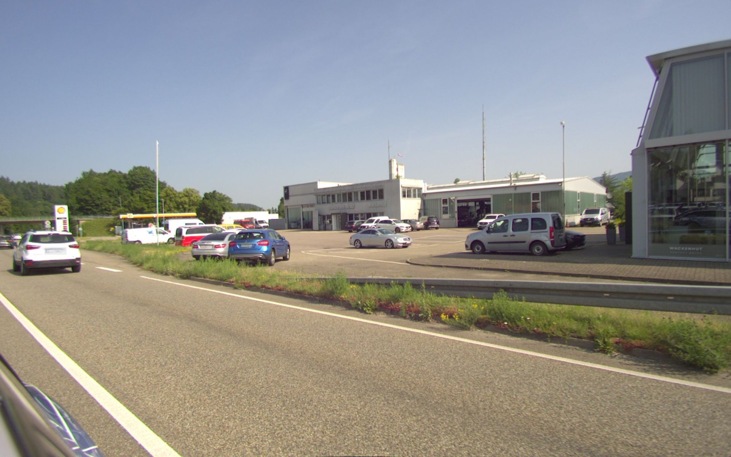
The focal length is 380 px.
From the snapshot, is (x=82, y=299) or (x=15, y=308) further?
(x=82, y=299)

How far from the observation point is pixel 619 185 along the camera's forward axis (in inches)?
2876

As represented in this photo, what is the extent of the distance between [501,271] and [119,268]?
1695cm

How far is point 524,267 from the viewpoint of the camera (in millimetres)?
12618

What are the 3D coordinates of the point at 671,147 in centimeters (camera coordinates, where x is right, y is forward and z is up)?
(992, 1211, 248)

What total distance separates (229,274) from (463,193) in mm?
41648

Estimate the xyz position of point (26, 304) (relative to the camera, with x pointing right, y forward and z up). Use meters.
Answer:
(-7.40, 8.43, -1.66)

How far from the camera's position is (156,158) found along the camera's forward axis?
2833 centimetres

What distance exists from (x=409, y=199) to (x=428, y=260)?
3860 centimetres

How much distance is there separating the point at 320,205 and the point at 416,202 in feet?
71.3

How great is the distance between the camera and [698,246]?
1192 centimetres

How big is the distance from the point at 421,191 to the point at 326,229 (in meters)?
16.3

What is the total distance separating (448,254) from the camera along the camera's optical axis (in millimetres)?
19707

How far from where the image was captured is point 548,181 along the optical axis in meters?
50.6

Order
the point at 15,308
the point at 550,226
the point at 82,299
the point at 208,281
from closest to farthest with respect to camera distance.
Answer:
the point at 15,308
the point at 82,299
the point at 208,281
the point at 550,226

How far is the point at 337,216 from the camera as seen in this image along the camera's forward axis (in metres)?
55.8

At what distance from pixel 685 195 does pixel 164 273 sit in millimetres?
22407

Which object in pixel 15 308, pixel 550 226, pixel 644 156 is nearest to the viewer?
pixel 15 308

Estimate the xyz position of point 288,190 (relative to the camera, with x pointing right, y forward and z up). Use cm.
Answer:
(-1390, 7442, 691)

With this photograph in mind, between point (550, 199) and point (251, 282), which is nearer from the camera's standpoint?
point (251, 282)

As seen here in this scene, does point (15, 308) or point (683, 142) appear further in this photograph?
point (683, 142)

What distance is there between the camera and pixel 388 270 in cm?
1401

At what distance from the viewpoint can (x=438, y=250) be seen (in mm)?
23523
